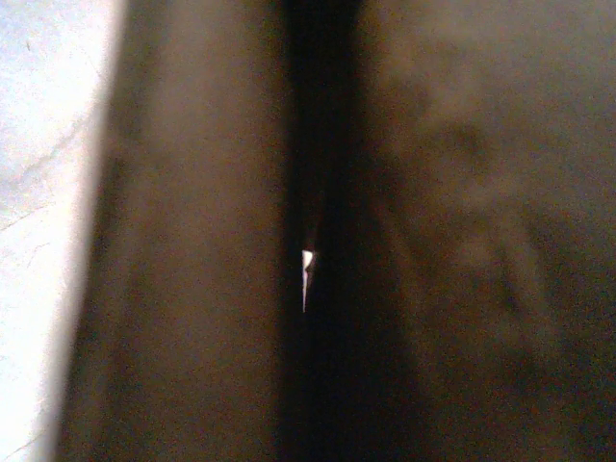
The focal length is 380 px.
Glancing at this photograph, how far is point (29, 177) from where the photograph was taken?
0.162 meters

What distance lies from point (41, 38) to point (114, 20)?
3.4cm

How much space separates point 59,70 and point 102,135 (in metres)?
0.031

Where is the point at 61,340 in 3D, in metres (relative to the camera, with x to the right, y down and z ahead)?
(-0.117, 0.052, 0.182)

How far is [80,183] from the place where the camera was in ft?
0.583

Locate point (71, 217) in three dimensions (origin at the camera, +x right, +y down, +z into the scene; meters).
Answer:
(-0.109, -0.007, 0.177)

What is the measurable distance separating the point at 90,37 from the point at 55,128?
0.046 metres

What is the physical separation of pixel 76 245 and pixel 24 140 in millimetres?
52

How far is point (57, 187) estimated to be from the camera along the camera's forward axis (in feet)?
0.560

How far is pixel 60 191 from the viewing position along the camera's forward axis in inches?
6.77

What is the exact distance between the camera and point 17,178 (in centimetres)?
15.9

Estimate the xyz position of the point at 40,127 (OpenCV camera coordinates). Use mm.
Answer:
(-114, -46, 163)

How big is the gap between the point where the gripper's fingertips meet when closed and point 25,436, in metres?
0.166

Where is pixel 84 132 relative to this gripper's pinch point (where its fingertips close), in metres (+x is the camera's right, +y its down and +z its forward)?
(-0.103, -0.082, 0.083)

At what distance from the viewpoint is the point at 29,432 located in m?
0.177

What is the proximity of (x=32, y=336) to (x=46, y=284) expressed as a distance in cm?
2.4

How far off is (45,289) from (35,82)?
0.300ft

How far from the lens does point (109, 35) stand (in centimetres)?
17.8

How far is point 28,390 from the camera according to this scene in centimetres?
17.4

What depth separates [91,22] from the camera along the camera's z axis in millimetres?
172

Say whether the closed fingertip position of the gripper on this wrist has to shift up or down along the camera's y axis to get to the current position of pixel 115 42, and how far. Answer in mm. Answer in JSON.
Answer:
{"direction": "up", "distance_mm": 127}
